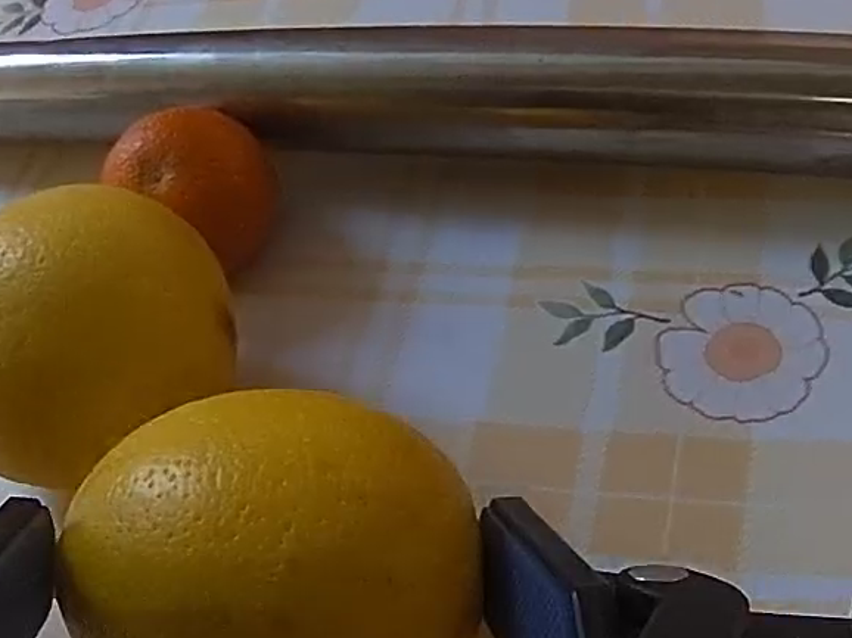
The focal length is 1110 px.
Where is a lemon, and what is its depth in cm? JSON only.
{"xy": [271, 560], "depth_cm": 11.6}
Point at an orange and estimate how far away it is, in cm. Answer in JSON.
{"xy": [189, 161], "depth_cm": 22.3}
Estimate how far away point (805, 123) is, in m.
0.19
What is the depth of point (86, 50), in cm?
26.3
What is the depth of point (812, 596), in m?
0.15
